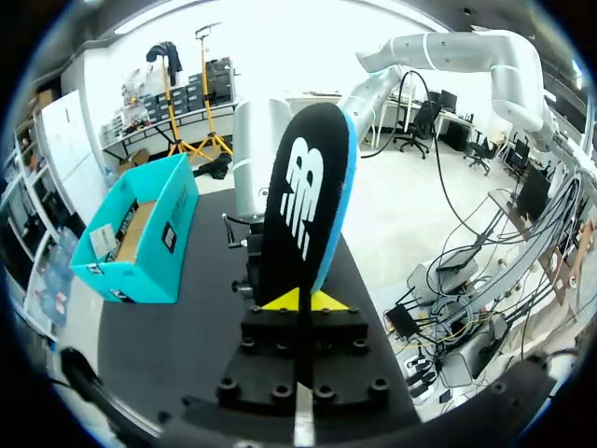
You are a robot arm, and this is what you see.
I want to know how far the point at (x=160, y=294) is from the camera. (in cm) 30.4
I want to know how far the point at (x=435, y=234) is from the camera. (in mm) 1499
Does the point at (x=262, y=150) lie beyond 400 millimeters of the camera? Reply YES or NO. NO
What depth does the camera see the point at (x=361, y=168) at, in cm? 226.3
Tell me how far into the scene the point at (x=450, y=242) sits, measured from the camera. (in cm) 142.5
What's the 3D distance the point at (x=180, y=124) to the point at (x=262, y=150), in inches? 128.6
